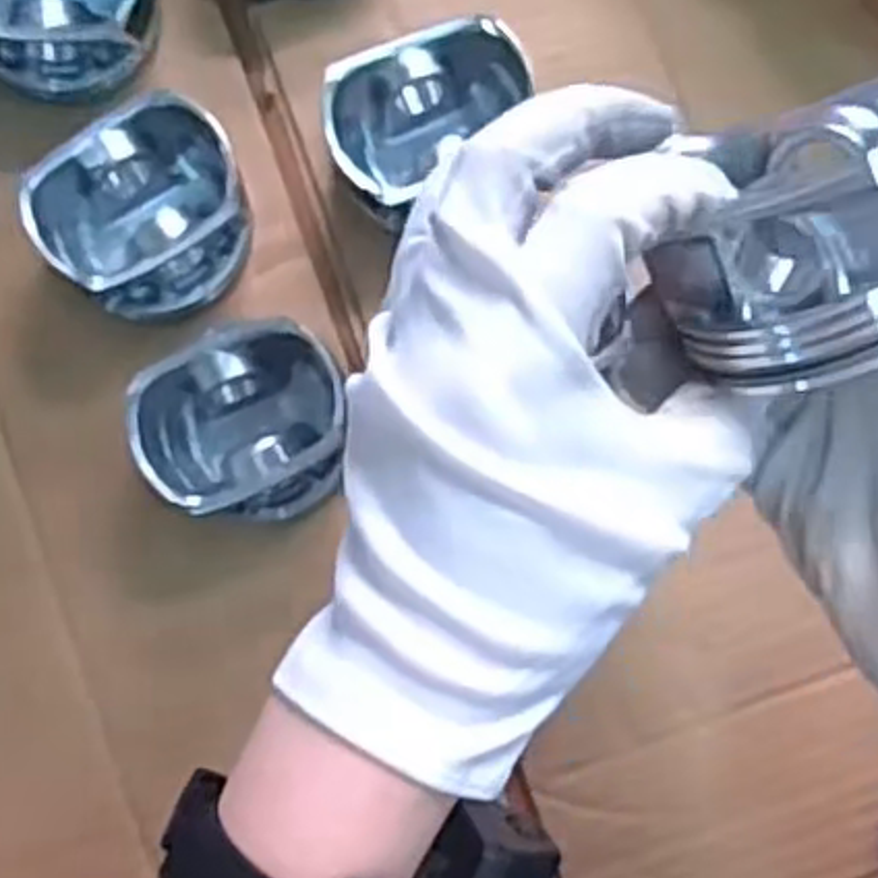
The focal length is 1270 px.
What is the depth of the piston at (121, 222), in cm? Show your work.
Endpoints: (19, 211), (250, 211)
True size ≈ 8.6 cm
Size in the image = 250 - 19 = 231 px
Depth = focal length · true size / size in the image = 1270 · 8.6 / 231 = 47.3 cm
